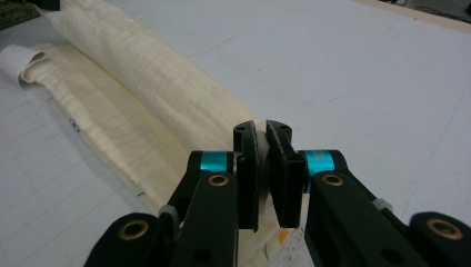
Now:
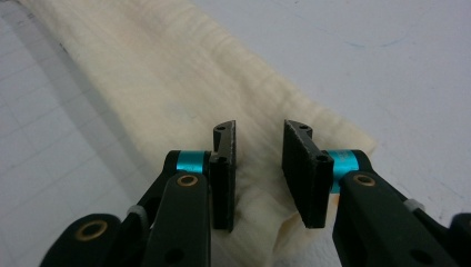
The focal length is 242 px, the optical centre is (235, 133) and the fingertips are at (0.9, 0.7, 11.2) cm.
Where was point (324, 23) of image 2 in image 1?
[281, 86]
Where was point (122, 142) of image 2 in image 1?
[120, 193]
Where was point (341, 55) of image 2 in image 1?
[294, 111]
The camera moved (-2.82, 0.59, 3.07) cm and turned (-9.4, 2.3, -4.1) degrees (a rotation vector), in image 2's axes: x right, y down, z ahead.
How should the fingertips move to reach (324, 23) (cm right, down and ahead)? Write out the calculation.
In image 1: (281, 86)
Lens distortion: small
With the camera's turn undone = (281, 86) rotated by (9.4, -2.3, 4.1) degrees = (278, 47)
Parallax in x = 278 - 324 = -46 px
Pixels from centre = 278 - 235 = 43 px
Depth = (focal length * move right - pixels from centre * move ahead) / parallax = (242 * (-2.82) - 43 * 3.07) / (-46) = (-682.44 - 132.01) / (-46) = -814.45 / (-46) = 17.7 cm
Right of the camera = (x - centre x) * depth / focal length = (324 - 235) * 17.7 / 242 = 6.5 cm
Down from the camera = (y - centre y) * depth / focal length = (23 - 133) * 17.7 / 242 = -8.0 cm
From the fingertips = (right, down, depth) - fingertips = (6.5, -8.0, 17.7) - (0.9, 0.7, 11.2) = (5.6, -8.7, 6.5) cm
Would the fingertips close on that exact spot? no
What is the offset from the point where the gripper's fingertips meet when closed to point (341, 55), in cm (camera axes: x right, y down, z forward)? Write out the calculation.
In image 1: (294, 111)
Lens distortion: small
With the camera's turn undone = (294, 111) rotated by (9.4, -2.3, 4.1) degrees = (288, 74)
Parallax in x = 288 - 341 = -53 px
Pixels from centre = 288 - 235 = 53 px
Depth = (focal length * move right - pixels from centre * move ahead) / parallax = (242 * (-2.82) - 53 * 3.07) / (-53) = (-682.44 - 162.71) / (-53) = -845.15 / (-53) = 15.9 cm
Right of the camera = (x - centre x) * depth / focal length = (341 - 235) * 15.9 / 242 = 7.0 cm
Down from the camera = (y - centre y) * depth / focal length = (55 - 133) * 15.9 / 242 = -5.1 cm
From the fingertips = (right, down, depth) - fingertips = (7.0, -5.1, 15.9) - (0.9, 0.7, 11.2) = (6.1, -5.8, 4.7) cm
Would the fingertips close on that exact spot? no
